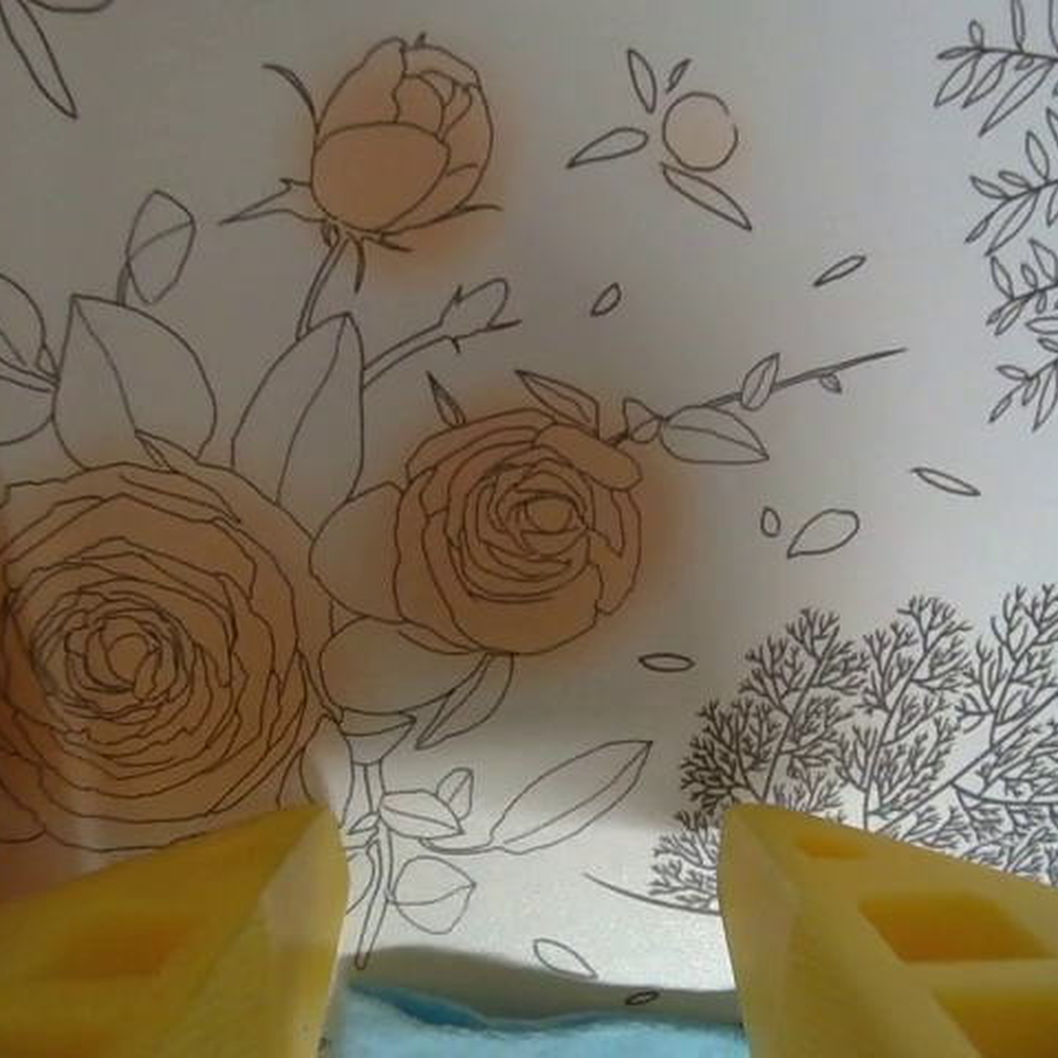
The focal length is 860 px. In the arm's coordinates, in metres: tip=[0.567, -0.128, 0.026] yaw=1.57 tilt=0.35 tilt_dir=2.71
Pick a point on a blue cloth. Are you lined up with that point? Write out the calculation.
Blue cloth: at (384, 1023)
Where the gripper would land: (525, 833)
Error right in the picture ≈ -0.016 m
Error up in the picture ≈ -0.022 m
Picture right, in the arm's axes = (cos(yaw), sin(yaw)) = (cos(1.57), sin(1.57)) = (0.001, 1.000)
Picture up, in the arm's axes = (-sin(yaw), cos(yaw)) = (-1.000, 0.001)
Move = error right · picture right + error up · picture up = -0.016 · (0.001, 1.000) + (-0.022) · (-1.000, 0.001) = (0.022, -0.016) m
New position = tip + move = (0.567, -0.128) + (0.022, -0.016) = (0.589, -0.144) m
Length of the move = √(0.022² + (-0.016)²) = 0.027 m
Lined up (within 0.02 m)? 0.027 ≥ 0.02, so no
